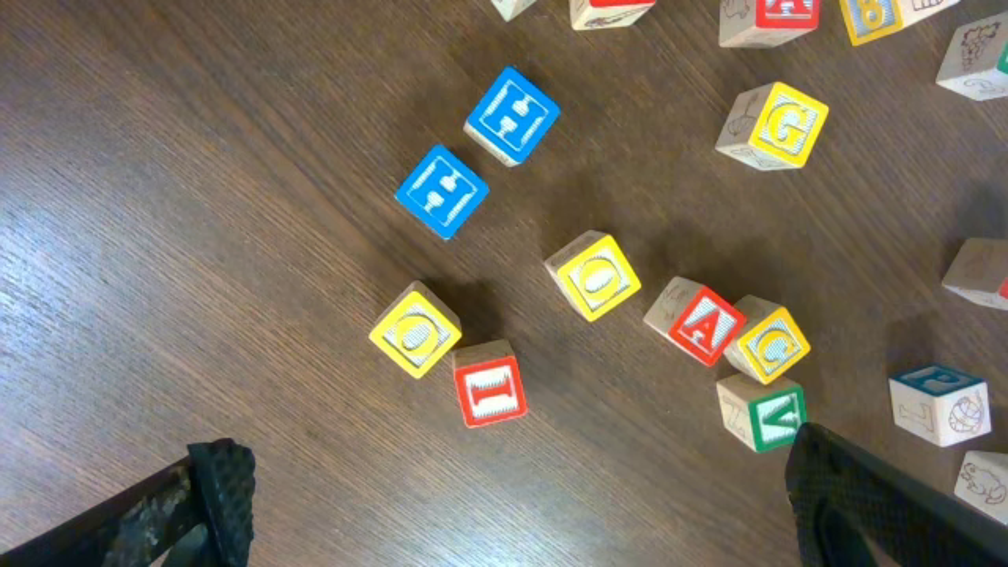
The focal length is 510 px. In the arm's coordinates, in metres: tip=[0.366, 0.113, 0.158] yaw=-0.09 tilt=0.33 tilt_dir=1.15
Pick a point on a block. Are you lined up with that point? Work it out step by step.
Block: pixel (418, 331)
Spot straight below the gripper: (464, 304)
Gap right in the picture ≈ -0.021 m
Gap up in the picture ≈ -0.007 m
Picture right, in the arm's axes = (cos(yaw), sin(yaw)) = (cos(-0.09), sin(-0.09)) = (0.996, -0.090)
Picture up, in the arm's axes = (-sin(yaw), cos(yaw)) = (0.090, 0.996)
Move = gap right × picture right + gap up × picture up = -0.021 × (0.996, -0.090) + (-0.007) × (0.090, 0.996) = (-0.022, -0.005) m
New position = tip + move = (0.366, 0.113) + (-0.022, -0.005) = (0.344, 0.108) m
Length of the move = √((-0.022)² + (-0.005)²) = 0.023 m
Lined up (within 0.02 m)? 0.023 ≥ 0.02, so no
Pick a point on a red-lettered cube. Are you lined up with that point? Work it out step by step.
Red-lettered cube: pixel (690, 315)
Spot straight below the gripper: (464, 304)
Gap right in the picture ≈ 0.106 m
Gap up in the picture ≈ 0.000 m
Picture right, in the arm's axes = (cos(yaw), sin(yaw)) = (cos(-0.09), sin(-0.09)) = (0.996, -0.090)
Picture up, in the arm's axes = (-sin(yaw), cos(yaw)) = (0.090, 0.996)
Move = gap right × picture right + gap up × picture up = 0.106 × (0.996, -0.090) + 0.000 × (0.090, 0.996) = (0.106, -0.010) m
New position = tip + move = (0.366, 0.113) + (0.106, -0.010) = (0.472, 0.103) m
Length of the move = √(0.106² + (-0.010)²) = 0.106 m
Lined up (within 0.02 m)? 0.106 ≥ 0.02, so no
